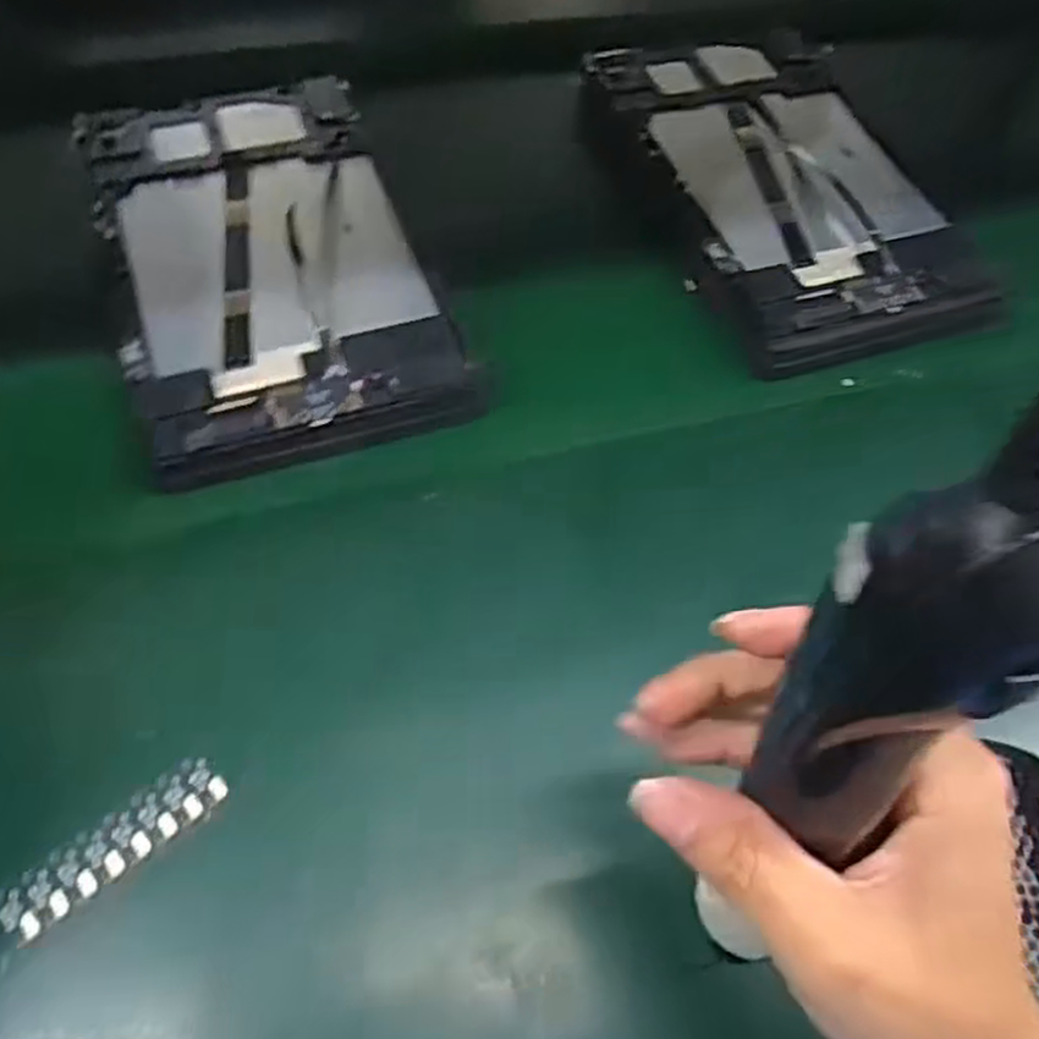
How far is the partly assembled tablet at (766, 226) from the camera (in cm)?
50.7
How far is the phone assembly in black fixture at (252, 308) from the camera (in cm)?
44.5
